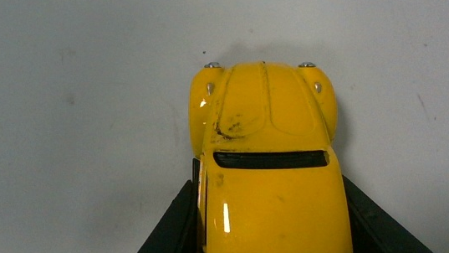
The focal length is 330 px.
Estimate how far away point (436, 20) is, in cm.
14.1
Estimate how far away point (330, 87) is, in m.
0.106
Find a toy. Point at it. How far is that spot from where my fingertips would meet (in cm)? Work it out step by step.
Where the fingertips would meet: pixel (249, 187), depth ≈ 10.0 cm
Toy: pixel (274, 234), depth ≈ 7.6 cm
Ahead = object depth - fingertip depth = 7.6 - 10.0 = -2.4 cm
Right of the fingertips ≈ 0.4 cm
Down from the fingertips ≈ 0.6 cm
Straight-line distance = sqrt(ahead^2 + right^2 + down^2) = sqrt((-2.4)^2 + 0.4^2 + 0.6^2) = 2.5 cm
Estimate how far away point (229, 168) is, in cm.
8.6
